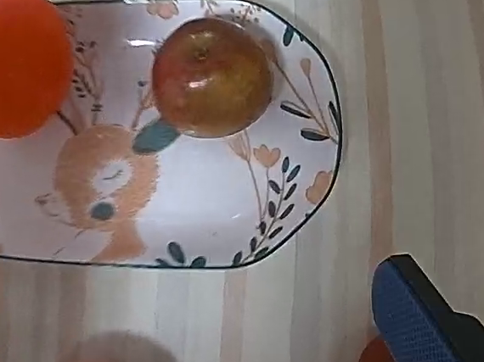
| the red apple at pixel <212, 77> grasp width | 63 mm |
